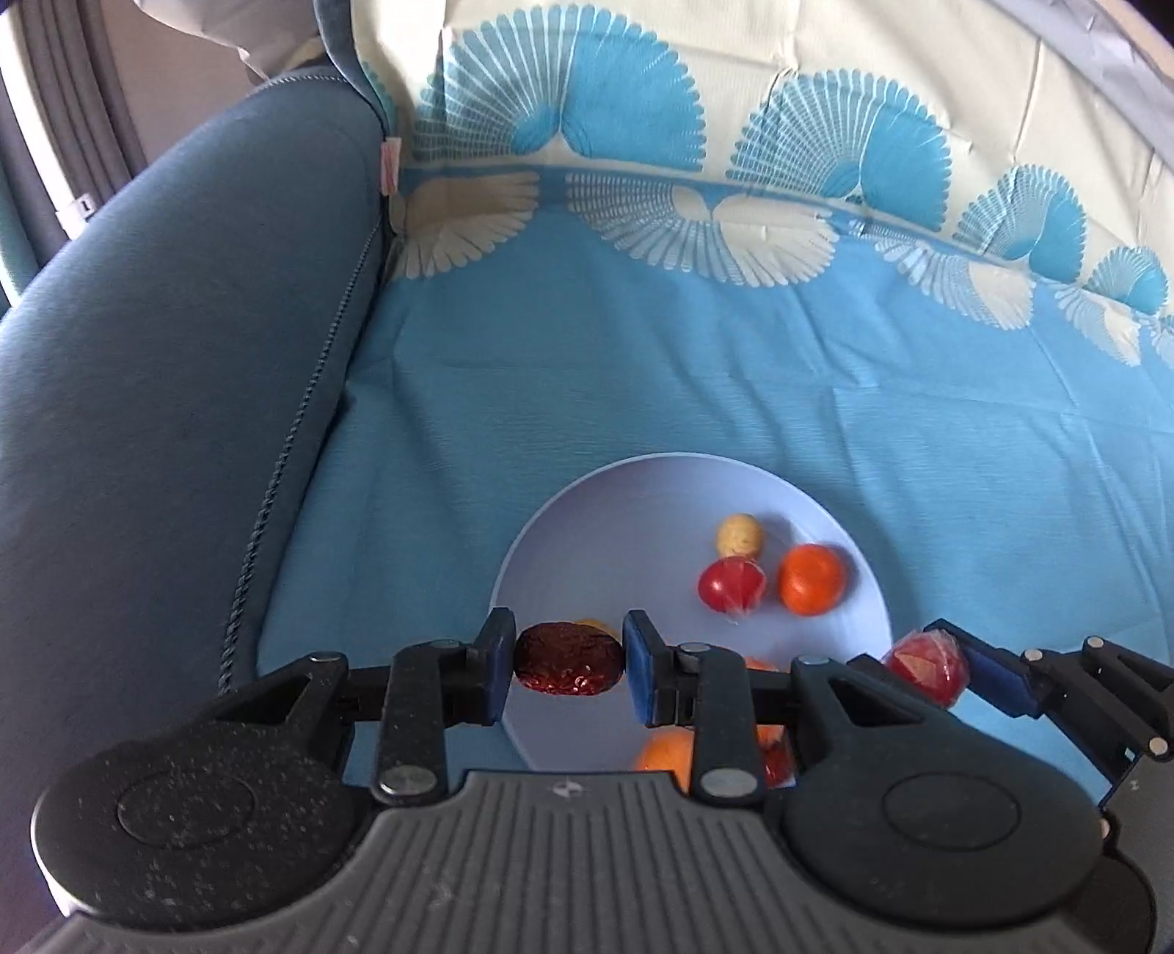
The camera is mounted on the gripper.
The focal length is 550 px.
What gripper opening do I need for the red wrapped fruit at <732, 585>?
a. 3 centimeters b. 2 centimeters
Answer:
a
What's the distance from my viewpoint to the pale lilac plate?
a. 7 centimeters b. 53 centimeters c. 14 centimeters d. 27 centimeters
Answer:
d
Which of the tan round fruit at <742, 536> or the dark red wrinkled date is the shorter distance from the camera?
a. the dark red wrinkled date b. the tan round fruit
Answer:
a
